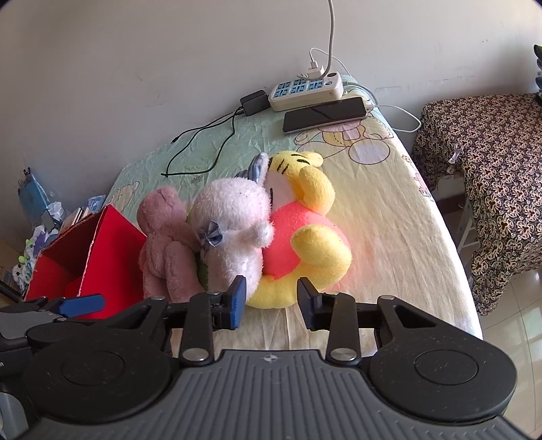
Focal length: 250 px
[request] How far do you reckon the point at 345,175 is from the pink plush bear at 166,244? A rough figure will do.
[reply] 26 centimeters.
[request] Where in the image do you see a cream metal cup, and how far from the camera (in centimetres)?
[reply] There isn't a cream metal cup in this view.
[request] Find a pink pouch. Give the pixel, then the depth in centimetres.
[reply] I can't see the pink pouch here.
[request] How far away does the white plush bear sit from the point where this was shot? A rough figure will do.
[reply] 22 centimeters.
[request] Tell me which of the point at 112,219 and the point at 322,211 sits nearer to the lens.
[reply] The point at 322,211.
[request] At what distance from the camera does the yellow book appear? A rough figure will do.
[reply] I can't spot any yellow book.
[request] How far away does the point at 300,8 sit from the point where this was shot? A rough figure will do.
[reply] 42 centimeters.
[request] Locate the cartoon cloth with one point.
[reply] 390,203
